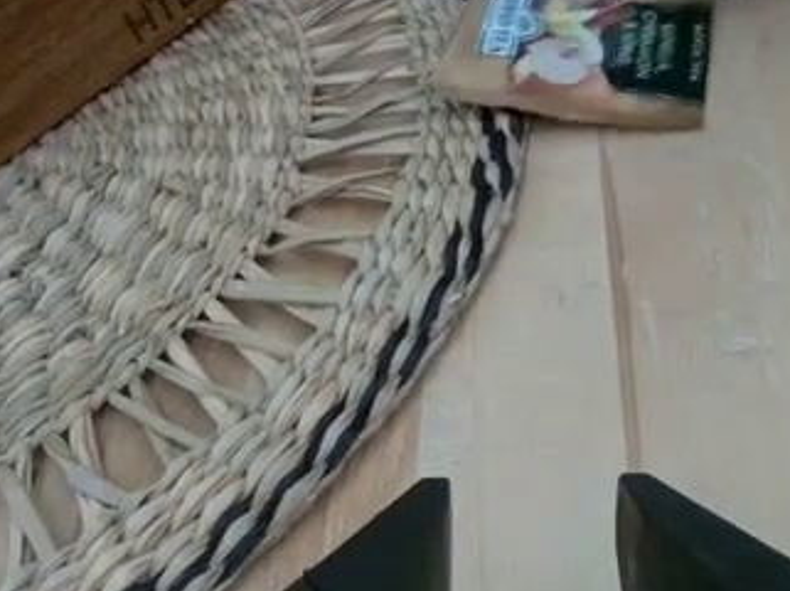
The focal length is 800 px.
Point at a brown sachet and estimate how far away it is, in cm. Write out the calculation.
Position in the image: (577, 48)
Endpoints: (455, 35), (707, 58)
Apparent span = sqrt((707 - 455)^2 + (58 - 35)^2) = 253 px
Physical span: about 7.6 cm
Distance = focal length * physical span / apparent span = 800 * 7.6 / 253 = 24.0 cm
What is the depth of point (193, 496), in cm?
16.8
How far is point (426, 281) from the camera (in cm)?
19.1
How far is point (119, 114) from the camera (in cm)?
25.9
